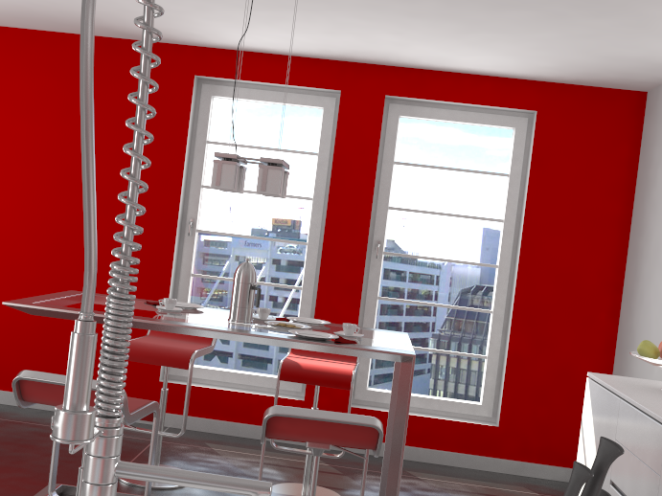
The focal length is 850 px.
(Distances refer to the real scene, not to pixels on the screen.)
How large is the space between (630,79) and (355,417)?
347 centimetres

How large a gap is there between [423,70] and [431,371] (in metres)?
2.03

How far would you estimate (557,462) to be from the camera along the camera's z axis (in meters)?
5.65

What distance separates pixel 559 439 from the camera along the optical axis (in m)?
5.65

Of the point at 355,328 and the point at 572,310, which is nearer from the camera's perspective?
the point at 355,328

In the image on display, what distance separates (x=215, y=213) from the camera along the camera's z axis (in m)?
5.87

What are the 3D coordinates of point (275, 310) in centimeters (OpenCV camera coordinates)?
(-38, 43, 586)

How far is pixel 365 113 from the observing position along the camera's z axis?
5.69 metres

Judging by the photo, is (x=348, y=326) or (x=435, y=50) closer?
(x=348, y=326)

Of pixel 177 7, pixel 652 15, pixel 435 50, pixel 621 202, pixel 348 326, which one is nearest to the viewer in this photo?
pixel 348 326

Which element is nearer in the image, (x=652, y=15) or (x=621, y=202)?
(x=652, y=15)

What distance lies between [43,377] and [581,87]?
4100 mm

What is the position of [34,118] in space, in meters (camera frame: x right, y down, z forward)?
(-2.04, -0.90, 5.80)

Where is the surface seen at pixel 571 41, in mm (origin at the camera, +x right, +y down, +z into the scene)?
(1275, -1096, 4547)

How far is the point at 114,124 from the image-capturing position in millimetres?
5776

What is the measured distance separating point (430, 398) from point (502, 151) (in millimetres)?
1743

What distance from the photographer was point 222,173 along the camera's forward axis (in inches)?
144

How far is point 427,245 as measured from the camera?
5.80 m

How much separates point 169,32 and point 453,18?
1.98 meters

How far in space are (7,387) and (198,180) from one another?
6.42 feet

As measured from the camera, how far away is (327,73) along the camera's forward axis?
570cm

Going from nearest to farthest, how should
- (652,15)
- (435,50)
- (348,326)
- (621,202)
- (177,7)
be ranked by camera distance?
(348,326), (652,15), (177,7), (435,50), (621,202)

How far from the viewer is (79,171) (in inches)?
228
